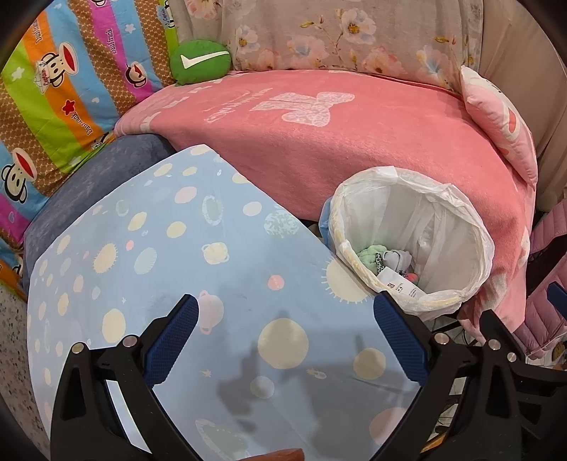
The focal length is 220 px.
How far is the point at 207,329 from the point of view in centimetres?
21.3

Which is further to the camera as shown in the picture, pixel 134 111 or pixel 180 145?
pixel 134 111

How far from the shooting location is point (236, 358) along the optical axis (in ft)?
0.630

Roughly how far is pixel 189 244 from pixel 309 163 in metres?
0.276

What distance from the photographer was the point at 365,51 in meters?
0.644

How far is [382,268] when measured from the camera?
40.8cm

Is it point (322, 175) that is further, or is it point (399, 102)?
point (399, 102)

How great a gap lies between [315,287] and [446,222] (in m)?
0.272

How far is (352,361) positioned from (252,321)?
11.3cm

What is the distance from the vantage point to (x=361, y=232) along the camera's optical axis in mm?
413

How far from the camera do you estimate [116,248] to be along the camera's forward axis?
298mm

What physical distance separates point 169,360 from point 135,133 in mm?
963

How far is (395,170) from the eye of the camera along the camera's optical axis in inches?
12.98

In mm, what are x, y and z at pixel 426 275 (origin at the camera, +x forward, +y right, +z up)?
(363, 283, -89)

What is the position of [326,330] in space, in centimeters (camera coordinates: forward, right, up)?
(20.5, 4.3, -10.3)

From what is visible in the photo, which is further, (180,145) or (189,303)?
(180,145)

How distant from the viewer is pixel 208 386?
172mm

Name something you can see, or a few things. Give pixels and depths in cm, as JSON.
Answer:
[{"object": "blue-spotted counter", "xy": [184, 270], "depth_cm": 26.4}, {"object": "pink blanket", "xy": [354, 149], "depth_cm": 36.2}]
